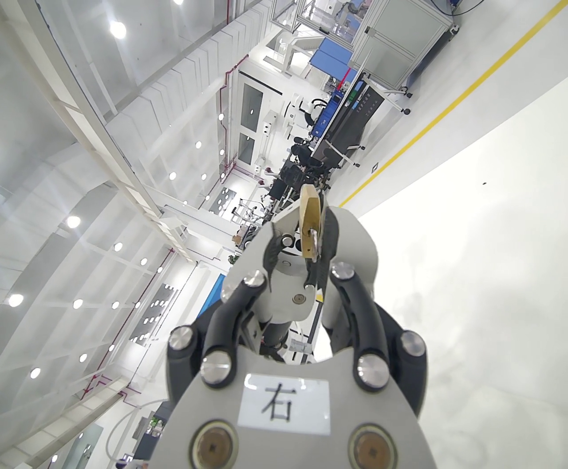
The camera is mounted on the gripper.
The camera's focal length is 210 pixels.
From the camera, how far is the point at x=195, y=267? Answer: 23.8 ft
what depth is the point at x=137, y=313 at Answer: 21.1 ft
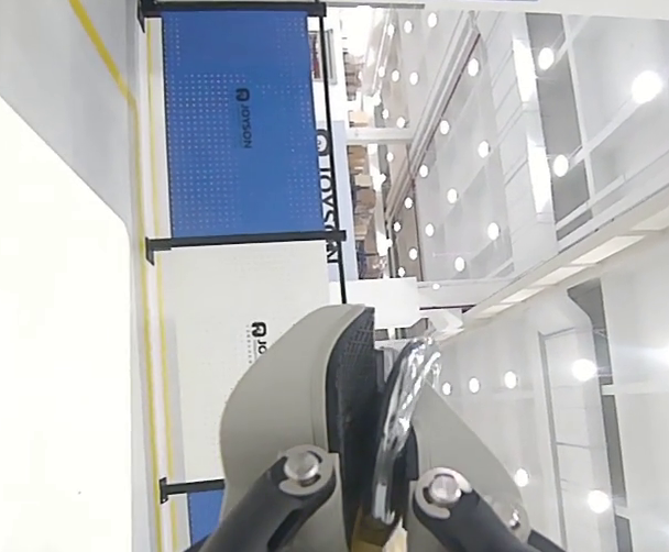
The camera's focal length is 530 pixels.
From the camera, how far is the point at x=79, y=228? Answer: 1.8 ft
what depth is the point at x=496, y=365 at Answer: 25.7 ft
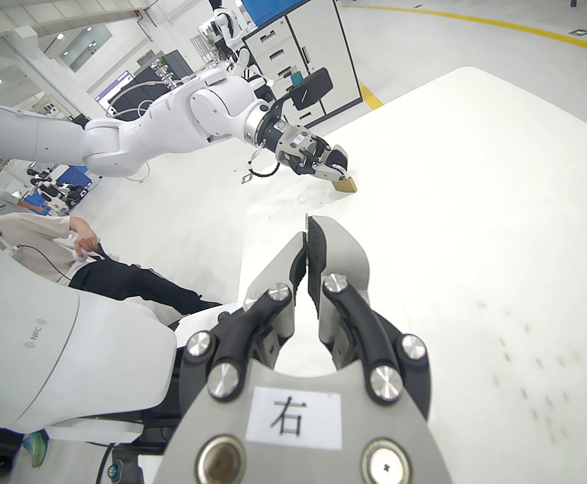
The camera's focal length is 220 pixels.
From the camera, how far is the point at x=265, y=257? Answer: 1.4 ft
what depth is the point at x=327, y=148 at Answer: 1.2 ft
